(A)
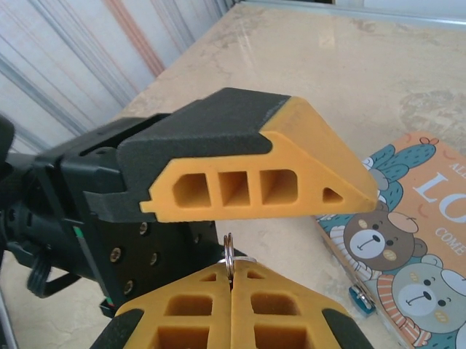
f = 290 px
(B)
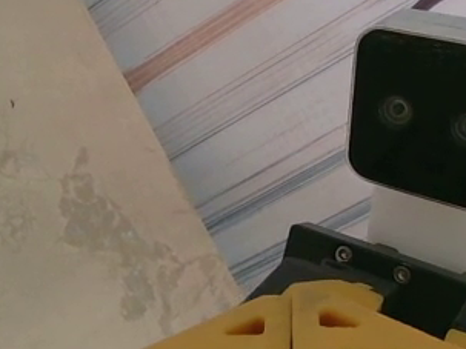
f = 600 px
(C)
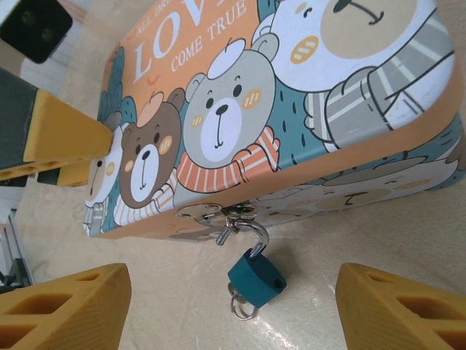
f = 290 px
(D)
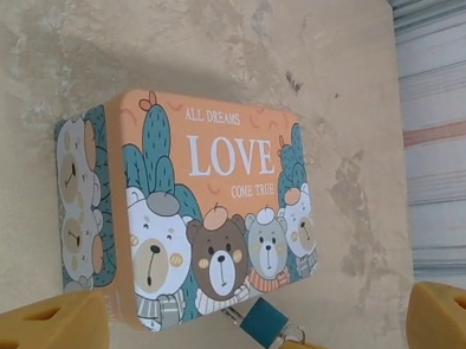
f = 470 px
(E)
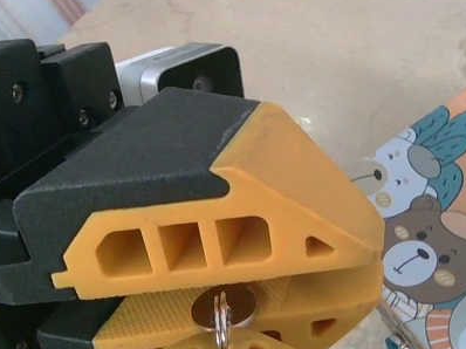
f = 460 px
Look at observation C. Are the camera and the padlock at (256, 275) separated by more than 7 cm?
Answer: yes
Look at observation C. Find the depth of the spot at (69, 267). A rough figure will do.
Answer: 34 cm
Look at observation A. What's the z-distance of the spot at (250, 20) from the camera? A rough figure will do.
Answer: 60 cm
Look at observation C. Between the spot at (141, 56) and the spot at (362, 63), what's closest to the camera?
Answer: the spot at (362, 63)
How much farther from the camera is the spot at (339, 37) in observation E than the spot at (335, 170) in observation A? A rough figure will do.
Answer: 36 cm
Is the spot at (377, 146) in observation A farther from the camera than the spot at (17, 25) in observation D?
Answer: yes
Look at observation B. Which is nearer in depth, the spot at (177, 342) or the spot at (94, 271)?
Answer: the spot at (177, 342)
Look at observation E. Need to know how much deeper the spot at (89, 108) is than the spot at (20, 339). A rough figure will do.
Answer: 2 cm
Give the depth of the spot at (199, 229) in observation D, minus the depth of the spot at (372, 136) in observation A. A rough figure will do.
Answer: -8 cm
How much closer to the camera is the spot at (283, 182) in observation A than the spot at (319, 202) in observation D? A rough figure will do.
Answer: 44 cm
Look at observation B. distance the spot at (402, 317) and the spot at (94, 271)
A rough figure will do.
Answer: 44 cm
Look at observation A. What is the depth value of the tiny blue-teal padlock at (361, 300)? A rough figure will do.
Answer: 23 cm
